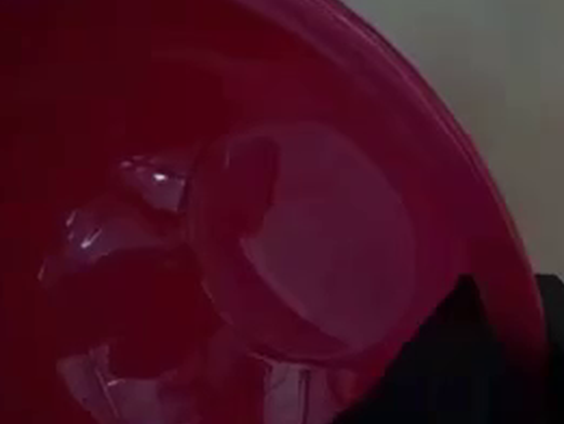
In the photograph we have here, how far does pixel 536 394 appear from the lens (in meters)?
0.081

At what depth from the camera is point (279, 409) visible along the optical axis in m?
0.130

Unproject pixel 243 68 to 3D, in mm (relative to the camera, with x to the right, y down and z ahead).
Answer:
(-6, -22, 112)

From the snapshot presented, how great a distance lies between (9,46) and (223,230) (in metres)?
0.044

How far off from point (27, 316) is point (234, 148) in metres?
0.047

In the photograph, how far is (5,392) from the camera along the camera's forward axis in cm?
13.5

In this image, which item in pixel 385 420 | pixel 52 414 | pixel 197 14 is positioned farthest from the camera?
pixel 52 414

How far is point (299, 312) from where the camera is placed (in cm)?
12.7

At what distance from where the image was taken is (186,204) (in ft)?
0.429

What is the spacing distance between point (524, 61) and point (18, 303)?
10.5 cm

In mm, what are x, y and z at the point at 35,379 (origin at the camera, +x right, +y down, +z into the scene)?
(-41, 29, 135)

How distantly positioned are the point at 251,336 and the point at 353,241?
27 millimetres

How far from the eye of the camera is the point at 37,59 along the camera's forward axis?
116 mm

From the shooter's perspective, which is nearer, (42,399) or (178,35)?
(178,35)

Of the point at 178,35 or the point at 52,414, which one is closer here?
the point at 178,35

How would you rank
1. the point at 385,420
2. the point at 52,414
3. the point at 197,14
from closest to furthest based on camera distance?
the point at 385,420 < the point at 197,14 < the point at 52,414

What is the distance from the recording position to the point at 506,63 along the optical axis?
0.140m

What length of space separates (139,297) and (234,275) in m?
0.017

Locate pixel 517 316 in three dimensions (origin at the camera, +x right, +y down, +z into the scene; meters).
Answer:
(0.028, 0.013, 0.080)

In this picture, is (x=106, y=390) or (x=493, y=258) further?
(x=106, y=390)

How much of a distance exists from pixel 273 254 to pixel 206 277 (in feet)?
0.046

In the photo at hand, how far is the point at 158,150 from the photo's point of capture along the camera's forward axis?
0.127 m

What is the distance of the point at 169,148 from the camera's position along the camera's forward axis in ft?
0.416
